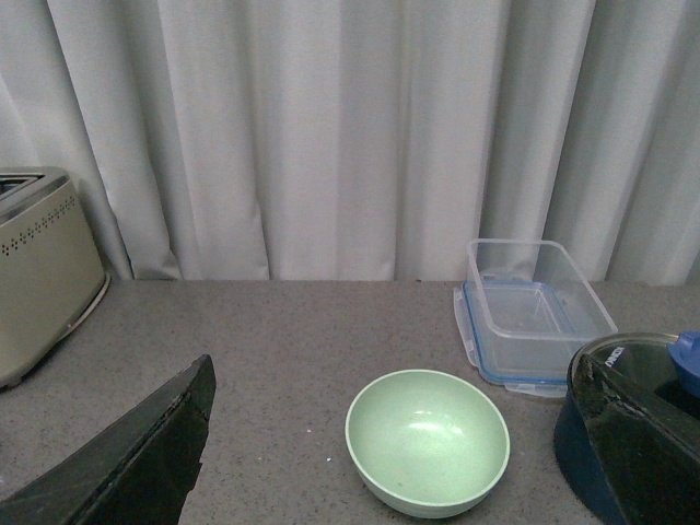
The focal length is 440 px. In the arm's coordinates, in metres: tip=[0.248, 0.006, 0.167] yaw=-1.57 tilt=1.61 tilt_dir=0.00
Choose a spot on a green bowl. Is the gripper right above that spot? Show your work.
Green bowl: pixel (427, 441)
Where the gripper would land: below the image
Error right in the image: about 0.056 m
Error up in the image: about 0.209 m
Image right, in the arm's axes = (cos(yaw), sin(yaw)) = (cos(-1.57), sin(-1.57)) = (0.001, -1.000)
Image up, in the arm's axes = (-sin(yaw), cos(yaw)) = (1.000, 0.001)
Move = error right * image right + error up * image up = 0.056 * (0.001, -1.000) + 0.209 * (1.000, 0.001) = (0.209, -0.056) m
Goal = tip + move = (0.248, 0.006) + (0.209, -0.056) = (0.457, -0.050) m
Distance to move = sqrt(0.209^2 + (-0.056)^2) = 0.216 m
Lined up (within 0.02 m)? 0.216 >= 0.02, so no
